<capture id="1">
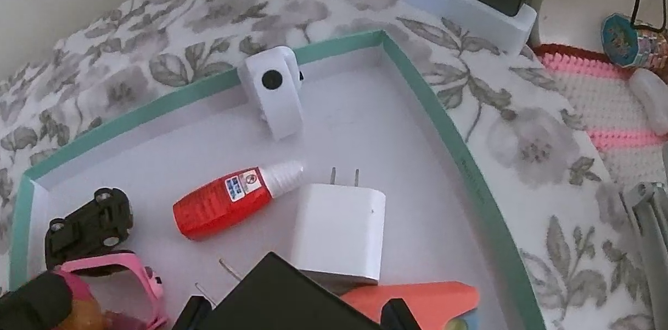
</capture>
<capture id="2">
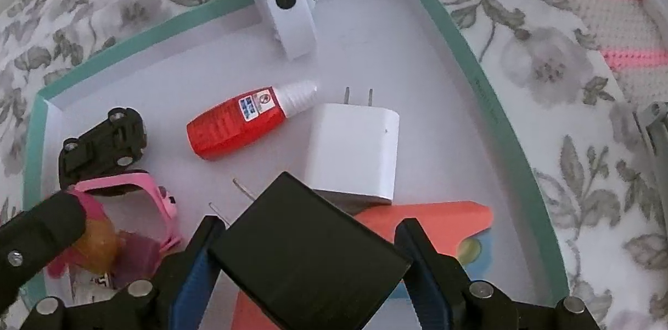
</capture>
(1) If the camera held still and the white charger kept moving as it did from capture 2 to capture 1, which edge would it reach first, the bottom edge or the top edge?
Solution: The bottom edge
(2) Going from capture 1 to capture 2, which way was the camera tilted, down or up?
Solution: Down
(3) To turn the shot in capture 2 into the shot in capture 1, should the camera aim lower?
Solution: No
